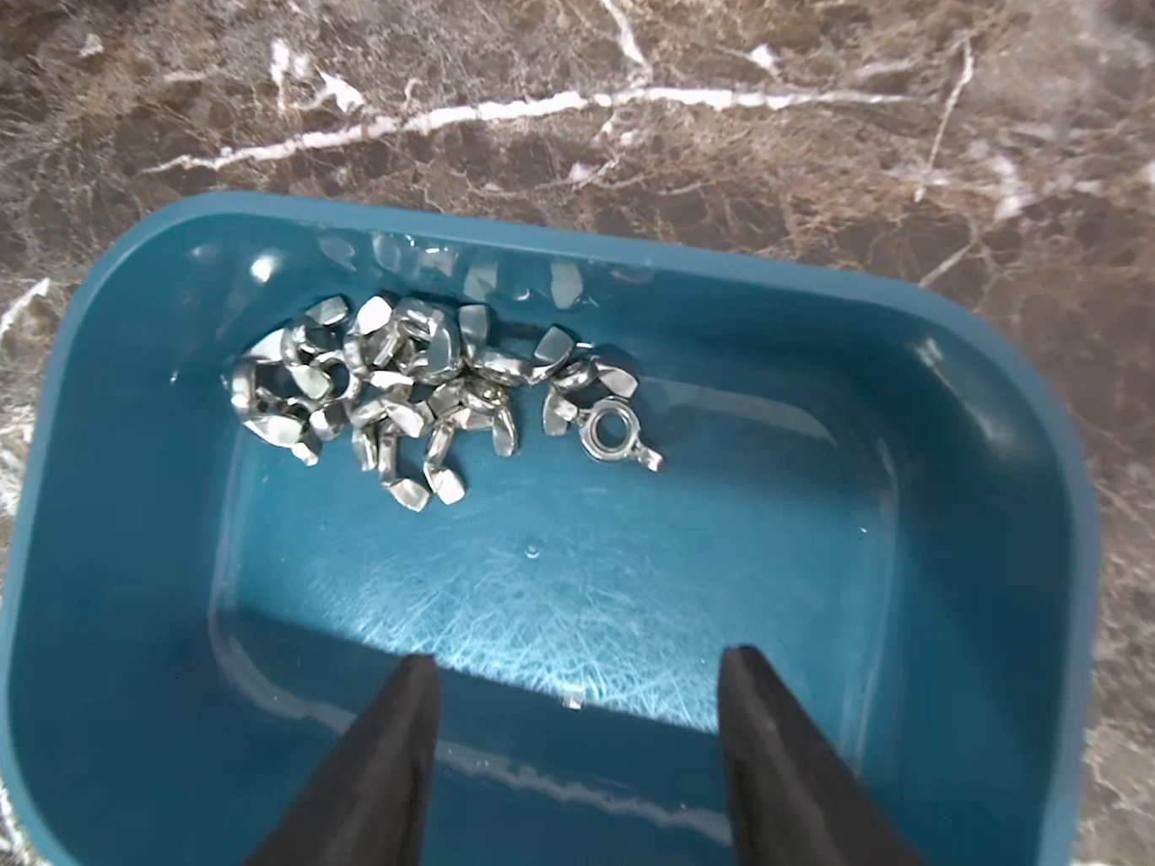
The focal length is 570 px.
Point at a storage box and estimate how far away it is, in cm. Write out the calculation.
Location: (25, 557)
Edge pixels: (15, 530), (1099, 530)
Size in pixels = 1099 − 15 = 1084 px
Real size ≈ 24.8 cm
Distance = focal length × real size / size in pixels = 570 × 24.8 / 1084 = 13.0 cm
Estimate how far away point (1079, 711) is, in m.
0.110
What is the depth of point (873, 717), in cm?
16.9
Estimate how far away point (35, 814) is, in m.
0.139
